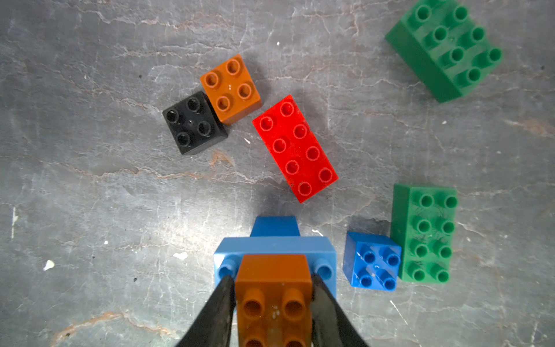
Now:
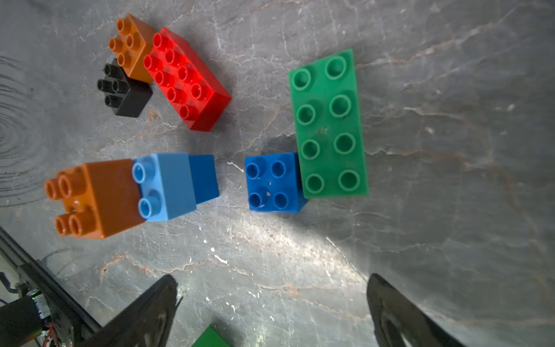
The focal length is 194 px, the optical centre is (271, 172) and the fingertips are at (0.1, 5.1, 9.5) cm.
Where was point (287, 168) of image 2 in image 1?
[399, 261]
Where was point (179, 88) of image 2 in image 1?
[303, 164]
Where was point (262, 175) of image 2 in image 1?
[376, 261]
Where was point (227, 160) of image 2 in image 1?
[313, 228]
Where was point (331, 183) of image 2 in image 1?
[430, 277]
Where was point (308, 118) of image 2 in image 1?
[425, 229]
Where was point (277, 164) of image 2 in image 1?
[395, 257]
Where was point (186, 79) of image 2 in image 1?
[316, 160]
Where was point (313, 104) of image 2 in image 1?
[430, 221]
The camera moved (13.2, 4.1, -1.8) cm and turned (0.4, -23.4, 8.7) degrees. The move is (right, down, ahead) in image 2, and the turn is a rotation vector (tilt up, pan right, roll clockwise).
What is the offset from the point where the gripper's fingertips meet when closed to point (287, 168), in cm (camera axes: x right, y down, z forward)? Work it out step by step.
Match in image 1: (399, 261)
Lens distortion: small
With the camera's turn undone = (399, 261) rotated by (-0.4, 23.4, -8.7) degrees = (593, 273)
Parallax in x = 593 − 287 = 306 px
Pixels from centre = 593 − 271 = 322 px
Depth = (focal length × move right − pixels from centre × move ahead) / parallax = (194 × 13.2 − 322 × (-1.8)) / 306 = (2560.8 − (-579.6)) / 306 = 3140.4 / 306 = 10.3 cm
Right of the camera = (x − centre x) × depth / focal length = (287 − 271) × 10.3 / 194 = 0.8 cm
Down from the camera = (y − centre y) × depth / focal length = (168 − 172) × 10.3 / 194 = -0.2 cm
From the fingertips = (right, down, depth) − fingertips = (0.8, -0.2, 10.3) − (0.1, 5.1, 9.5) = (0.7, -5.3, 0.8) cm
Would the fingertips close on that exact spot? no
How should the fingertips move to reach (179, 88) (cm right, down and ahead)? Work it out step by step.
Match in image 1: (303, 164)
Lens distortion: small
With the camera's turn undone = (303, 164) rotated by (-0.4, 23.4, -8.7) degrees = (394, 152)
Parallax in x = 394 − 179 = 215 px
Pixels from centre = 394 − 271 = 123 px
Depth = (focal length × move right − pixels from centre × move ahead) / parallax = (194 × 13.2 − 123 × (-1.8)) / 215 = (2560.8 − (-221.4)) / 215 = 2782.2 / 215 = 12.9 cm
Right of the camera ≈ -6.1 cm
Down from the camera ≈ -5.2 cm
From the fingertips = (right, down, depth) − fingertips = (-6.1, -5.2, 12.9) − (0.1, 5.1, 9.5) = (-6.2, -10.3, 3.4) cm
Would the fingertips close on that exact spot? no
